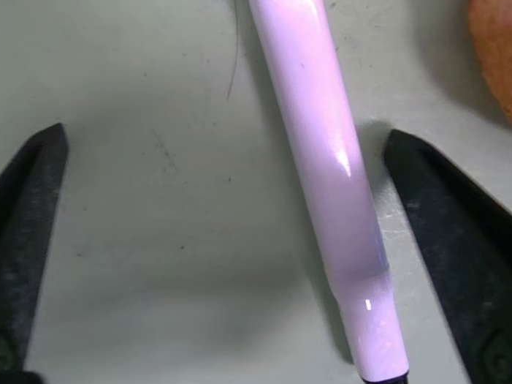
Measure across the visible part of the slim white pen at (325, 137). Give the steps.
Real size ~ 1.6 cm
Edges: (291, 147), (355, 130)
Size in the image = sqrt((355 - 291)**2 + (147 - 130)**2) = 66 px
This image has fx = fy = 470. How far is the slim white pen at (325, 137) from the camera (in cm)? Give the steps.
Distance from the camera = focal length * real size / size in the image = 470 * 1.6 / 66 = 11.4 cm
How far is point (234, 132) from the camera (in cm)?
12.8
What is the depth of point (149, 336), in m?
0.14
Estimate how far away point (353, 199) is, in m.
0.12
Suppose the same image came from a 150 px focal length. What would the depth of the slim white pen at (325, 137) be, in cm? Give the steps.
Distance from the camera = focal length * real size / size in the image = 150 * 1.6 / 66 = 3.6 cm
